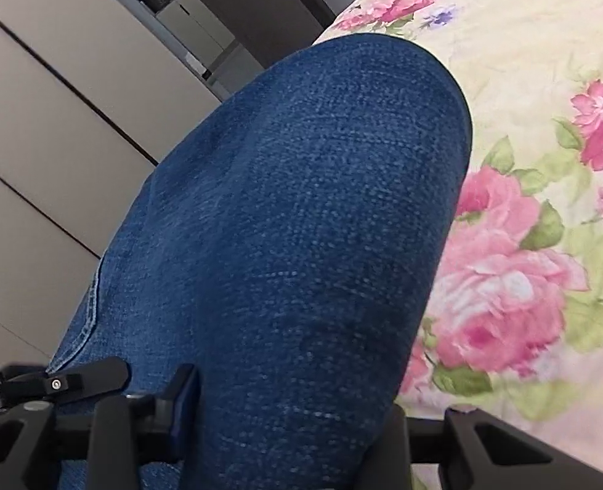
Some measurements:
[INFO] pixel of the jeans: (305, 223)
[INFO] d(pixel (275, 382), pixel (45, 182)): 1.632 m
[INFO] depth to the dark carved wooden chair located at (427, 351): Not in view
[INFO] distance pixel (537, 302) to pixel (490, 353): 0.052 m
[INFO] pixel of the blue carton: Not in view
